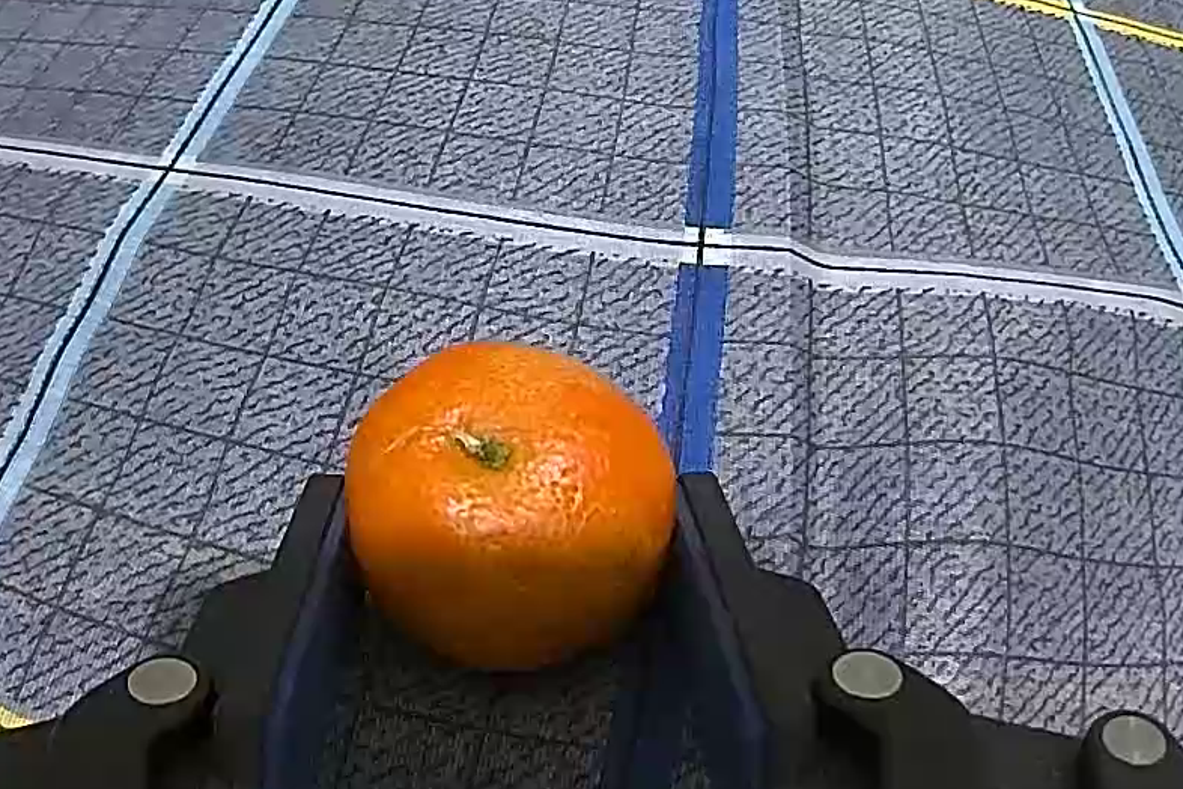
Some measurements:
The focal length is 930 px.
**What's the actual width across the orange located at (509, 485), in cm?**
3.8

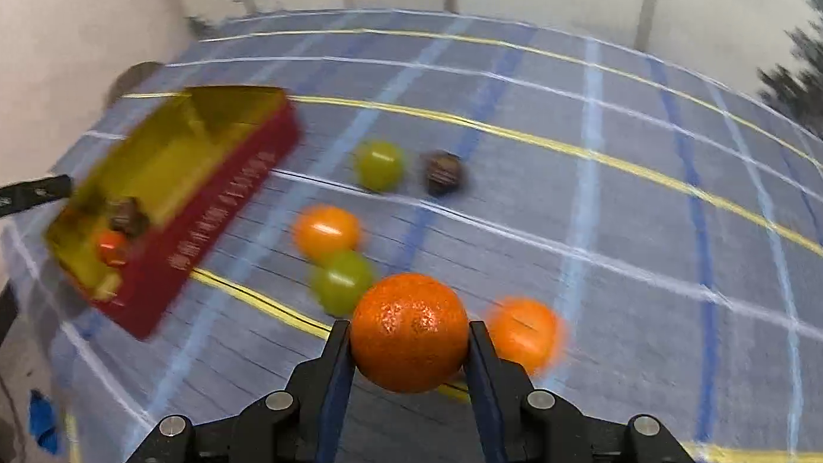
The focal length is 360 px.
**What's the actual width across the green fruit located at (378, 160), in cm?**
3.5

